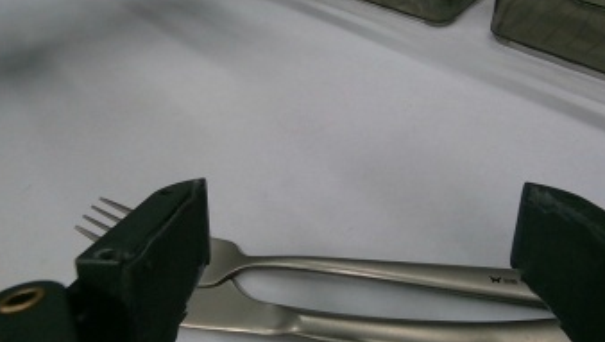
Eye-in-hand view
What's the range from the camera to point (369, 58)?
Roughly 0.223 m

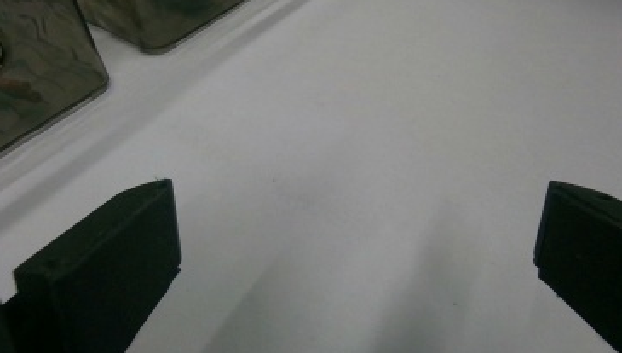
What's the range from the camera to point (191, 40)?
Roughly 0.207 m

